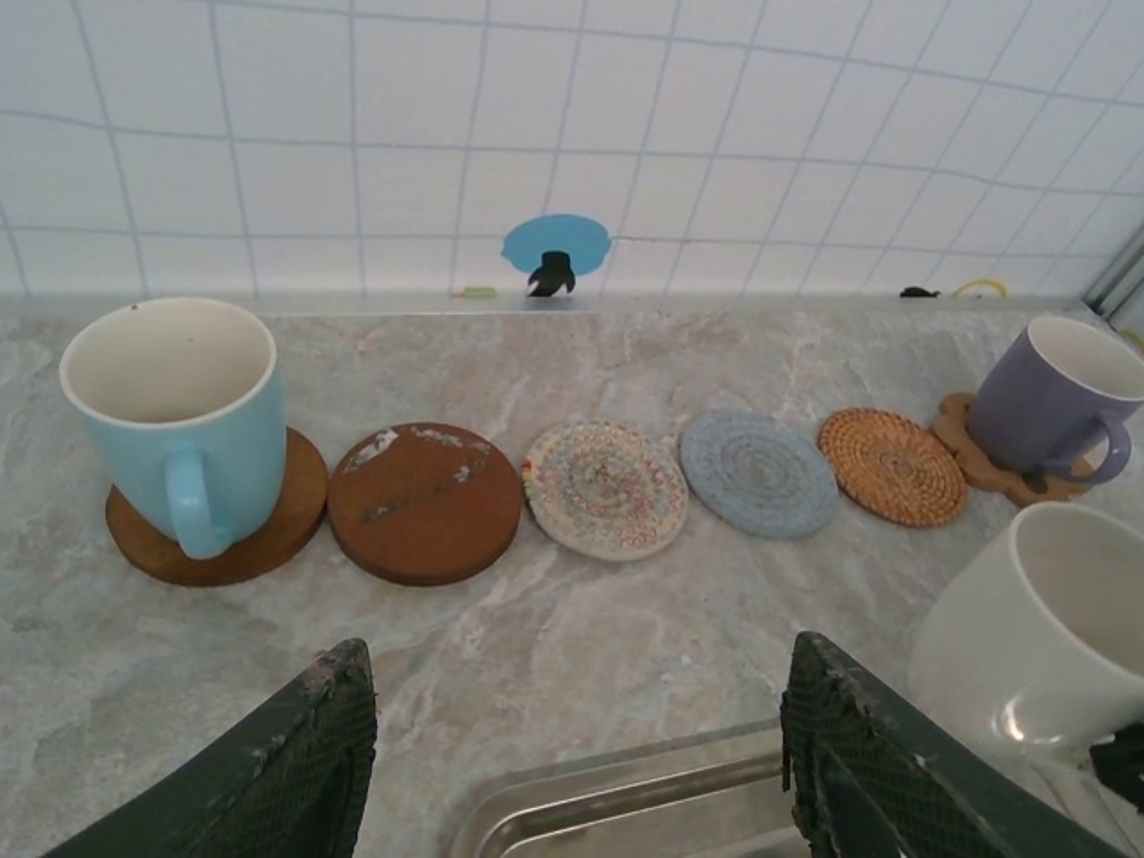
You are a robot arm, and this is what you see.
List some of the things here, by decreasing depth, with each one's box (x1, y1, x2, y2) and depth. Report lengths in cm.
- brown wooden coaster: [931, 393, 1092, 508], 50.4 cm
- brown wooden coaster: [819, 408, 967, 527], 49.5 cm
- gray-blue round coaster: [679, 409, 838, 540], 46.3 cm
- purple mug: [967, 316, 1144, 484], 45.6 cm
- woven wicker coaster: [522, 422, 688, 561], 43.1 cm
- brown wooden coaster: [329, 422, 522, 586], 39.3 cm
- brown wooden coaster: [105, 429, 327, 586], 37.4 cm
- light blue mug: [59, 299, 286, 559], 34.6 cm
- metal tray: [449, 722, 810, 858], 32.4 cm

